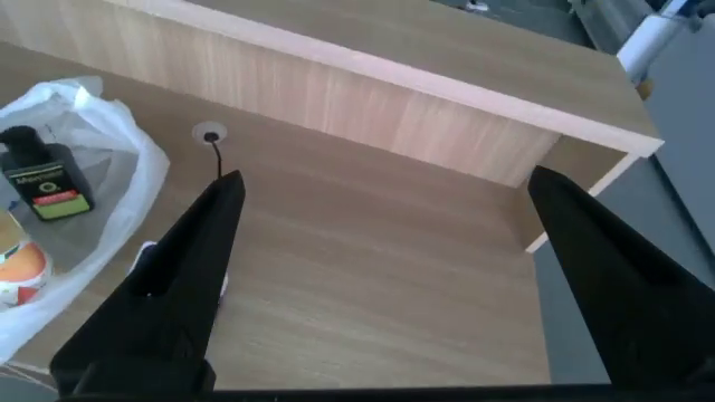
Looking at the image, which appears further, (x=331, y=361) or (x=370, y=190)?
(x=370, y=190)

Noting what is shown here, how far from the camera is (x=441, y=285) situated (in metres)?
0.535

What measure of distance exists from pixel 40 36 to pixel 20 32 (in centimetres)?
3.3

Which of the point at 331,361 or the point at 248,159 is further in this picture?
the point at 248,159

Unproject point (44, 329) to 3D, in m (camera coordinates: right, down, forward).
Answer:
(-0.352, 0.147, 0.404)

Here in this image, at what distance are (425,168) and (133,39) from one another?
0.541 meters

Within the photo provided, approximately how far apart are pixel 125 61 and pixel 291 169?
0.349 m

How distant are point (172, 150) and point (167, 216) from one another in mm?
130

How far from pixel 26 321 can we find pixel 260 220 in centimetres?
28.0

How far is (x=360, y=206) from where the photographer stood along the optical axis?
595 millimetres

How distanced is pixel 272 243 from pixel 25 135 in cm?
30.8

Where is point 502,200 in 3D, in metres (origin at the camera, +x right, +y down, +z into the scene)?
(0.262, 0.001, 0.656)

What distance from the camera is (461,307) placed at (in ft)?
1.699

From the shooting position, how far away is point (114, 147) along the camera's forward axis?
538mm

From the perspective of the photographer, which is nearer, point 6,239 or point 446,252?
point 6,239

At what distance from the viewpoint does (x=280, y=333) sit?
1.476 ft

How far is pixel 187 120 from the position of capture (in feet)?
2.082

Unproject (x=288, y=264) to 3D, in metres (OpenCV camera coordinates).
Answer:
(-0.095, 0.090, 0.507)

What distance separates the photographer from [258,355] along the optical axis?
16.90 inches

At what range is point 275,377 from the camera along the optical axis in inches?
16.50

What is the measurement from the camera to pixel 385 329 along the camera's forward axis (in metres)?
0.479
